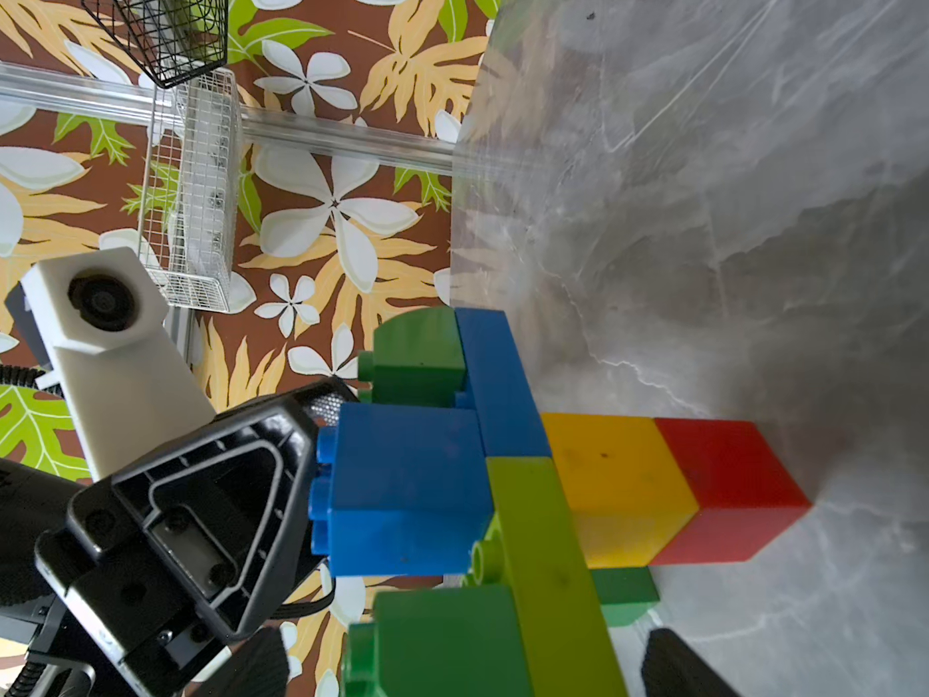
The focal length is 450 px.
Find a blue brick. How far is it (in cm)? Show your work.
Location: (399, 494)
Endpoints: (311, 489), (489, 489)
Size in the image = 489 - 311 = 178 px
Actual size ≈ 4.3 cm
Distance = focal length × actual size / size in the image = 450 × 4.3 / 178 = 10.9 cm
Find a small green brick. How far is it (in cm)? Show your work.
Location: (413, 367)
Endpoints: (358, 356), (463, 356)
Size in the image = 463 - 358 = 105 px
Actual size ≈ 3.3 cm
Distance = focal length × actual size / size in the image = 450 × 3.3 / 105 = 14.1 cm
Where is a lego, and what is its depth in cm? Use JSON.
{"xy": [630, 497], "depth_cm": 12.1}
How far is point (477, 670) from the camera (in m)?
0.082
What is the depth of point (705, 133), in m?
0.178
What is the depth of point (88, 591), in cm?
13.7
